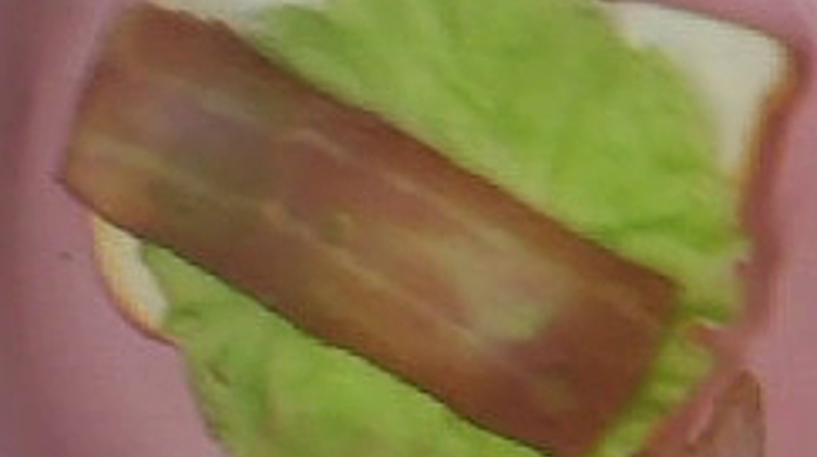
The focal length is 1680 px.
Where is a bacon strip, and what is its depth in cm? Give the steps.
Location: (210, 152)
Opposite edges: (87, 79), (638, 389)
Apparent span = √((638 − 87)² + (389 − 79)²) = 632 px
Real span ≈ 12.7 cm
Distance = focal length × real span ÷ apparent span = 1680 × 12.7 ÷ 632 = 33.8 cm
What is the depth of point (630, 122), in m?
0.328
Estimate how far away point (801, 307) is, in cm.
34.3
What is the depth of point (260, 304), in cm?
33.5
